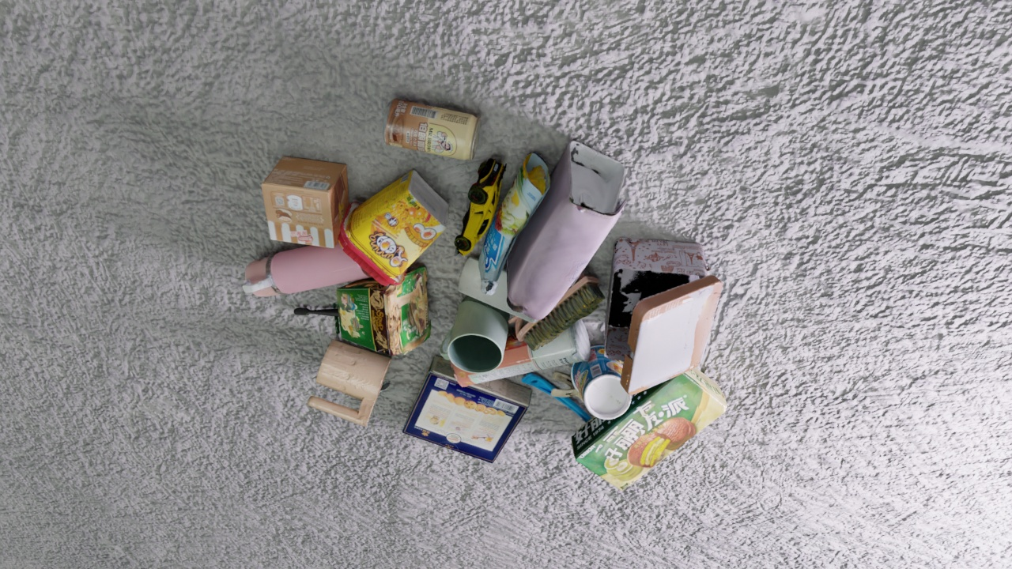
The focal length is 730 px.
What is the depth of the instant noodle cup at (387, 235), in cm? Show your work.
Edges: (432, 188), (357, 264)
Physical size across the view: about 14.6 cm
Size in pixels = sqrt((432 - 357)^2 + (264 - 188)^2) = 107 px
Distance from the camera = focal length * physical size / size in pixels = 730 * 14.6 / 107 = 99.6 cm
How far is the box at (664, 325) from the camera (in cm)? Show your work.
Edges: (637, 238), (637, 393)
Physical size across the view: about 21.5 cm
Size in pixels = 393 - 238 = 155 px
Distance from the camera = focal length * physical size / size in pixels = 730 * 21.5 / 155 = 101.3 cm
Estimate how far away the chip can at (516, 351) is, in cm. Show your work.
Edges: (454, 373), (589, 338)
Physical size across the view: about 22.1 cm
Size in pixels = sqrt((589 - 454)^2 + (373 - 338)^2) = 139 px
Distance from the camera = focal length * physical size / size in pixels = 730 * 22.1 / 139 = 116.1 cm
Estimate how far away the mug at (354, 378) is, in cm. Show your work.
Edges: (361, 348), (338, 417)
Physical size across the view: about 12.1 cm
Size in pixels = sqrt((361 - 338)^2 + (417 - 348)^2) = 73 px
Distance from the camera = focal length * physical size / size in pixels = 730 * 12.1 / 73 = 121.0 cm
